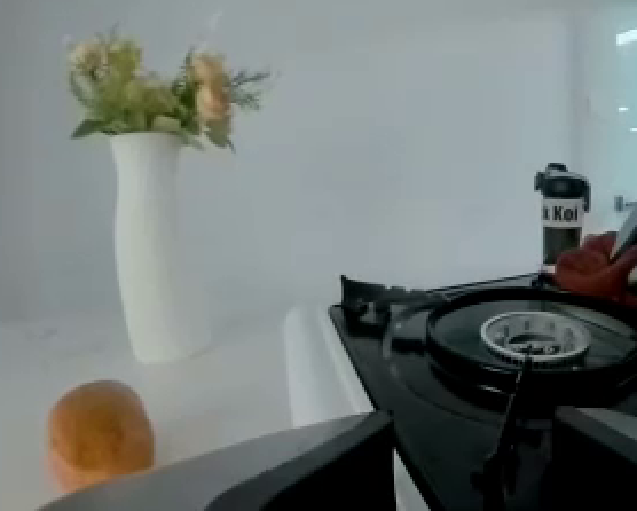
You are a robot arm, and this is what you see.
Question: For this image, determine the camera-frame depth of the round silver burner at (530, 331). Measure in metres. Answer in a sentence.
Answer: Along the camera's viewing axis, the round silver burner at (530, 331) is 0.189 metres out.

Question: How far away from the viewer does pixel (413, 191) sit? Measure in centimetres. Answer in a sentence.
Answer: The range from the camera to pixel (413, 191) is 107.2 centimetres.

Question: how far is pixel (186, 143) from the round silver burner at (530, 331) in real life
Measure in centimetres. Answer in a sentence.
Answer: In the real scene, the round silver burner at (530, 331) and pixel (186, 143) are separated by 38.9 centimetres, point to point.

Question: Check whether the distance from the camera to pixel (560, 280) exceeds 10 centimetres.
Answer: Yes.

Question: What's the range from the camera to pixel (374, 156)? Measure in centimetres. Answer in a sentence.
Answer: The camera is separated from pixel (374, 156) by 104.5 centimetres.

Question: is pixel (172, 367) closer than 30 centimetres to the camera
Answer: No.

